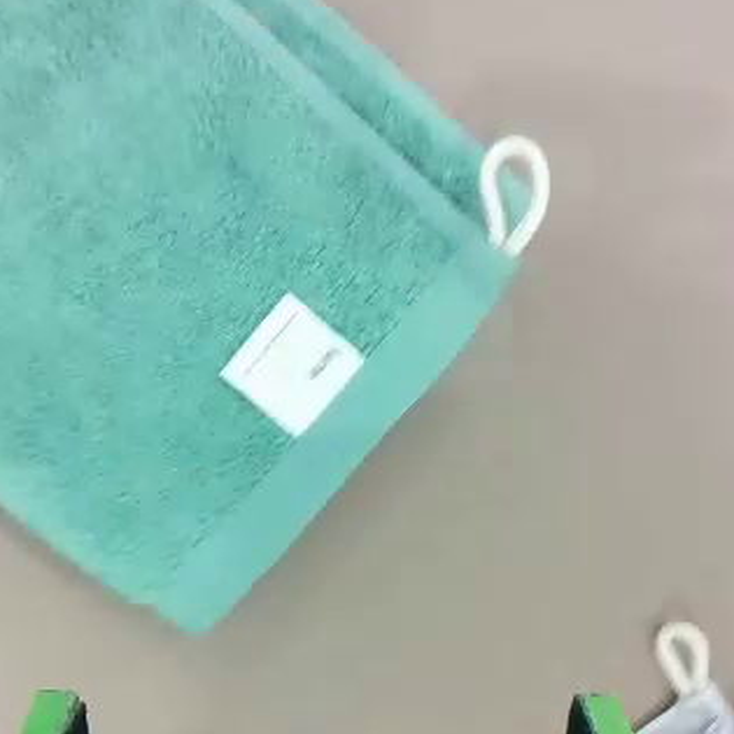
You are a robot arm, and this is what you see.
From the image, the width of the white label is estimated at 0.03 m.
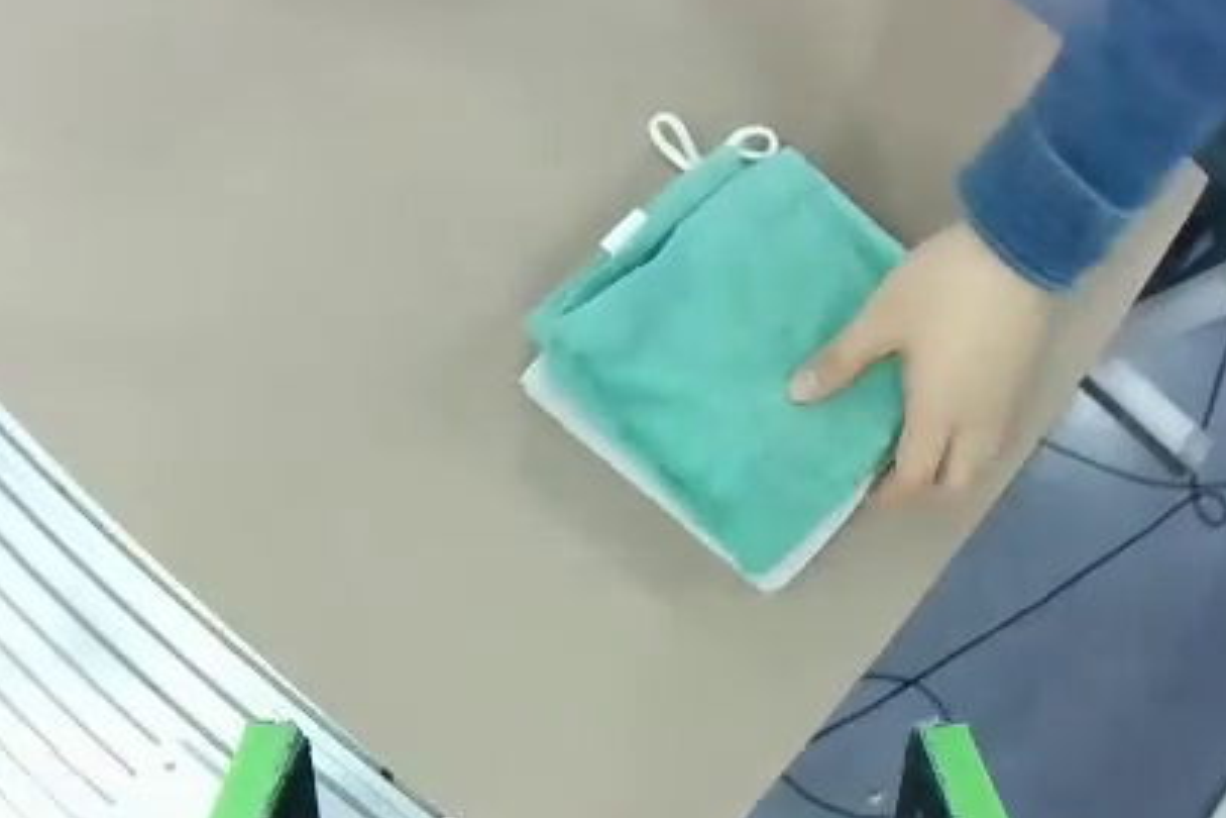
From the image, the width of the green towel is estimated at 0.17 m.
